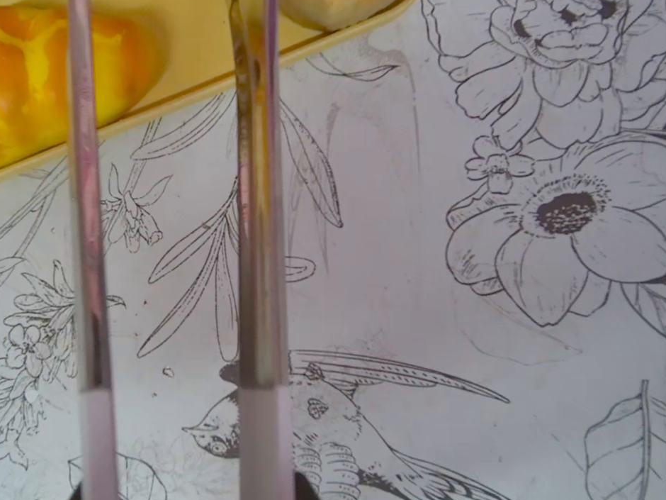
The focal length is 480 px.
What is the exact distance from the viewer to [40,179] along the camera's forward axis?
191mm

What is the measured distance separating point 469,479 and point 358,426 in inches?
1.69

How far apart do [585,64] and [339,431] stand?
0.175 m

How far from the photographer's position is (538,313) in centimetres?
21.8

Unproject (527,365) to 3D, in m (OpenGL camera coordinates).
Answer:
(0.070, -0.041, -0.215)

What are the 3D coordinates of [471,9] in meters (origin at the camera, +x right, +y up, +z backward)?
(0.057, 0.099, -0.231)

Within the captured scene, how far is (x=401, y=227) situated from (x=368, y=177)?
0.077ft

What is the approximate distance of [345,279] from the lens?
20.8 cm

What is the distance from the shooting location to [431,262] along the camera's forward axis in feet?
0.703

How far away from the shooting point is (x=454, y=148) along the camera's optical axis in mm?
222

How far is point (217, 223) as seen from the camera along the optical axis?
0.202m

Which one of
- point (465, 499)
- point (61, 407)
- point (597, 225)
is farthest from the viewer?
point (597, 225)

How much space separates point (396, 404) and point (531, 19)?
16.3 cm

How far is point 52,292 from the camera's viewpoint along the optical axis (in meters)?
0.186

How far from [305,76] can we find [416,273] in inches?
3.63

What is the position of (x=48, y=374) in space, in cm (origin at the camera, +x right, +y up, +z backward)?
(-12.0, -5.0, -18.2)

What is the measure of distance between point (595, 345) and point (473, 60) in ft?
0.382

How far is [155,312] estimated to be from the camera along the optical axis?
0.193 m

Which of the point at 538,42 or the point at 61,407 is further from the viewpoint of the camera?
the point at 538,42

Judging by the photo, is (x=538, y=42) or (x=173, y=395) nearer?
(x=173, y=395)

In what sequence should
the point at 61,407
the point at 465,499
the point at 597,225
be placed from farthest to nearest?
the point at 597,225, the point at 465,499, the point at 61,407

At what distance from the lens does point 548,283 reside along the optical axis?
0.723 ft
